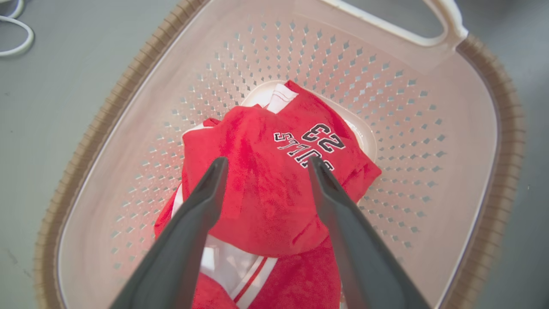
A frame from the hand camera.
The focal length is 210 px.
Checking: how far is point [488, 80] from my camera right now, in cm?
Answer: Roughly 12.1 cm.
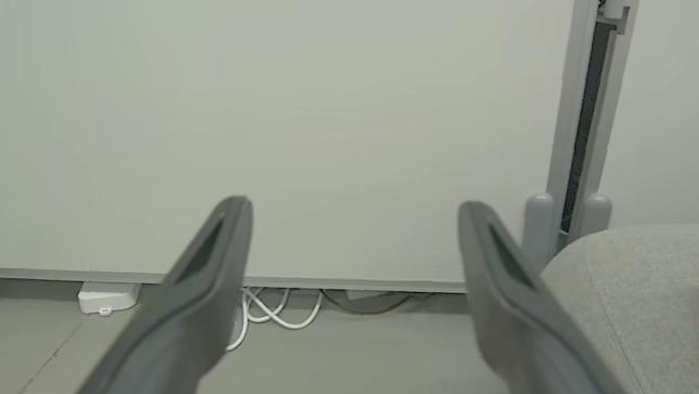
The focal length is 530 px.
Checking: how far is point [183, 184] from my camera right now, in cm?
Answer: Roughly 80.0 cm.
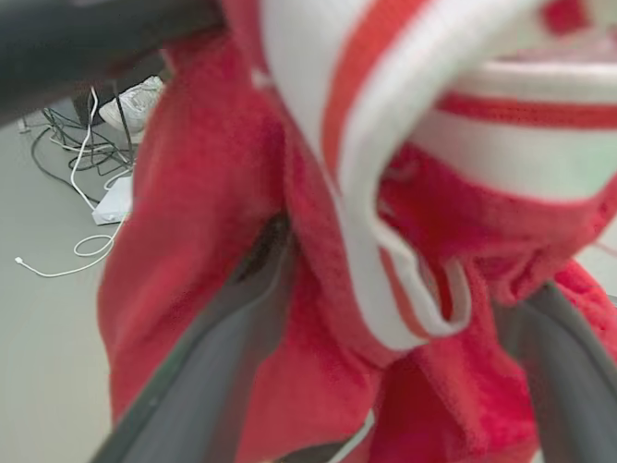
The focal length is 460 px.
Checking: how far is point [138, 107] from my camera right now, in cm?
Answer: Roughly 140.2 cm.
